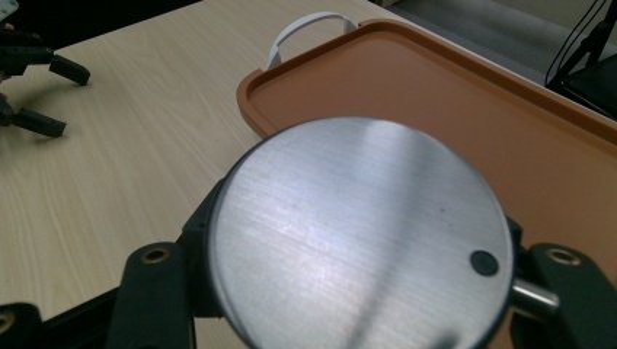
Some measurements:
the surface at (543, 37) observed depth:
133.1 centimeters
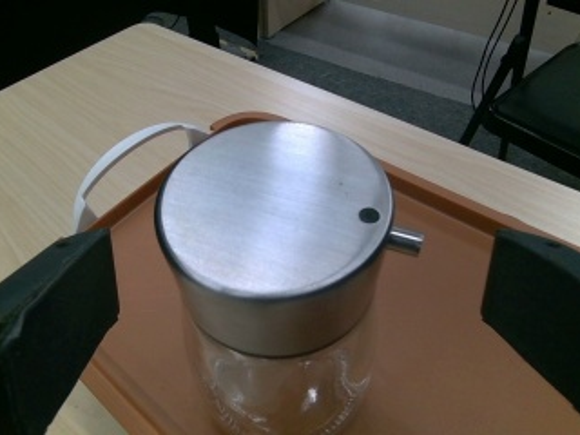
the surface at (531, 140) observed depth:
76.7 centimeters
